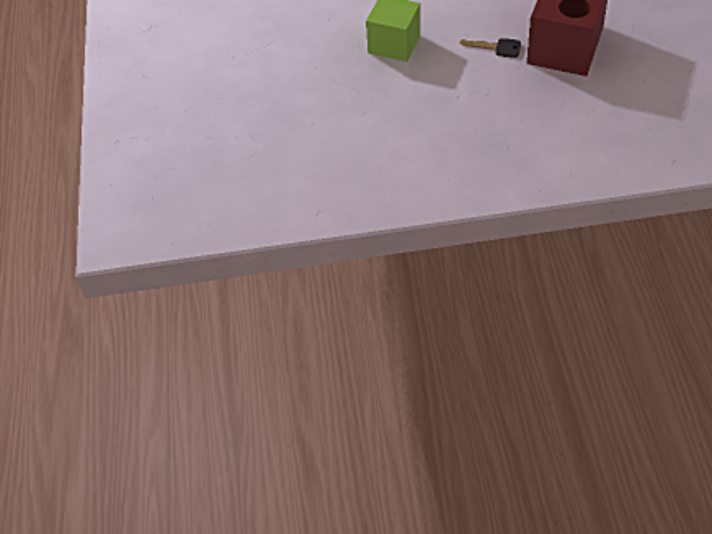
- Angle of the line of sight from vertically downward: 37°
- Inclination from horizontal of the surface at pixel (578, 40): 90°
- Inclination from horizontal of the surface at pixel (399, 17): 0°
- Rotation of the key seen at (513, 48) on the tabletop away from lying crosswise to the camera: 14°
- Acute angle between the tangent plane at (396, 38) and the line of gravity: 0°
